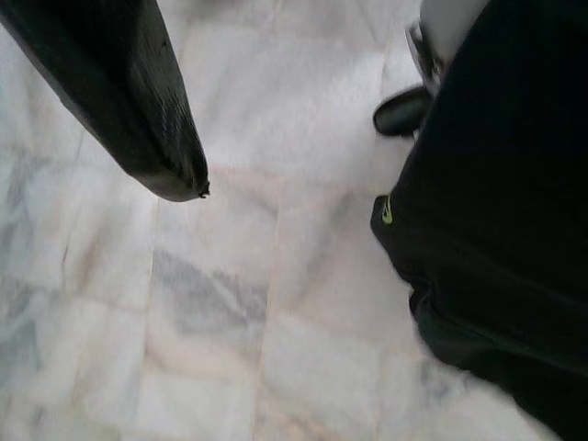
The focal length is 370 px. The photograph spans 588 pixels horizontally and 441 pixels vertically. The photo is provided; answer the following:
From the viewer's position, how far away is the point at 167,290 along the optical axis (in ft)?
2.441

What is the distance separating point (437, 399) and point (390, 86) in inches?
22.36

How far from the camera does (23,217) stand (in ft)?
2.601

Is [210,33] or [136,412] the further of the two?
[136,412]

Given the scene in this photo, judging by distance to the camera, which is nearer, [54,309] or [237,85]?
[237,85]

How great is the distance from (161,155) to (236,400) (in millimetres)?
772

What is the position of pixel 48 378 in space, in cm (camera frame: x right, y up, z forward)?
(-56.5, -34.7, 83.0)

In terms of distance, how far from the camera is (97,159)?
29.44 inches

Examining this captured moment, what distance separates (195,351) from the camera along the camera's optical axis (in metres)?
0.748

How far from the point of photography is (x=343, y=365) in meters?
0.698

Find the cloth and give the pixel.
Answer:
(496, 211)

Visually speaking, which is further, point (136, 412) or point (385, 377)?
point (136, 412)

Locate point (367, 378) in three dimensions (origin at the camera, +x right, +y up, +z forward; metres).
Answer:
(0.136, -0.287, 0.691)

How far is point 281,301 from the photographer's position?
2.317 feet

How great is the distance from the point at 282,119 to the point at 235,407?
0.577m

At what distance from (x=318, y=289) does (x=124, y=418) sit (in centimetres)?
53.3

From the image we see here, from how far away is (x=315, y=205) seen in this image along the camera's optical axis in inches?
26.90

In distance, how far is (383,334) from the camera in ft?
2.212
